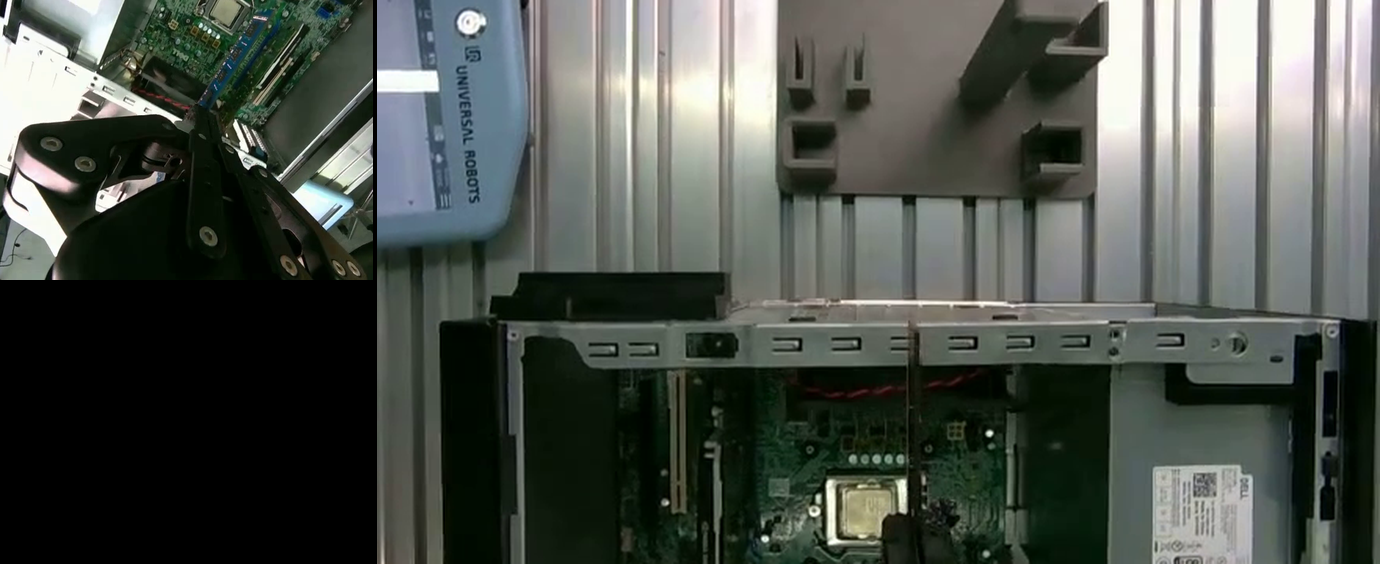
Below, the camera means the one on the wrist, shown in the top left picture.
Between the green motherboard at (191, 36) and the ram at (224, 75), which is at greater depth? Answer: green motherboard
Between the spot at (295, 116) and the spot at (14, 234), which is at greater depth? Answer: spot at (14, 234)
Between the spot at (192, 75) and the spot at (331, 141), which is at greater depth? Answer: spot at (192, 75)
Between the spot at (2, 227) and the spot at (269, 57), which is at greater depth? Answer: spot at (2, 227)
